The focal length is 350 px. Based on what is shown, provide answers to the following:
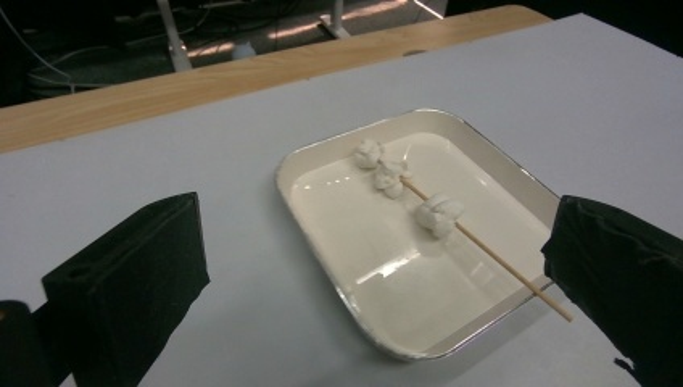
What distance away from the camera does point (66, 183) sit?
23.1 centimetres

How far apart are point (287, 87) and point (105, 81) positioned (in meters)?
1.461

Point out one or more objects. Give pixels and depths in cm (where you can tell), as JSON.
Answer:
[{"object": "thin wooden skewer", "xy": [492, 255], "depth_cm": 19.6}, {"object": "cream tray", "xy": [322, 234]}]

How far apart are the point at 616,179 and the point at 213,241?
28.6cm

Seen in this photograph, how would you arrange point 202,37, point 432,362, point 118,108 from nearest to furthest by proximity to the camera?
1. point 432,362
2. point 118,108
3. point 202,37

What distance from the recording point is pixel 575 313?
0.187 metres

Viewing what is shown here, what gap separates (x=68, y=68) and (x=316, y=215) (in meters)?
1.740

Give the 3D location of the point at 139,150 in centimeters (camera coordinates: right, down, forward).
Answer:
(-14.8, -3.2, 25.4)

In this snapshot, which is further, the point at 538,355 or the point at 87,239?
the point at 87,239

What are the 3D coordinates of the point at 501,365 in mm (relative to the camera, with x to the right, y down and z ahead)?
(78, 83, 168)

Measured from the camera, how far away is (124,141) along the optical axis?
10.24 inches

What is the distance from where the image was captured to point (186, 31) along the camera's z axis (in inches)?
65.64

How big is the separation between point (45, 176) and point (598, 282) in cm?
30.1

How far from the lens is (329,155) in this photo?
246 millimetres

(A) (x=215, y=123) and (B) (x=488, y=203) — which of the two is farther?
(A) (x=215, y=123)

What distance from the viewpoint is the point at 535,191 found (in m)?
0.224

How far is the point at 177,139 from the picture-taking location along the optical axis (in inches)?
10.38

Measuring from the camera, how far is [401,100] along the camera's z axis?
31.1 cm
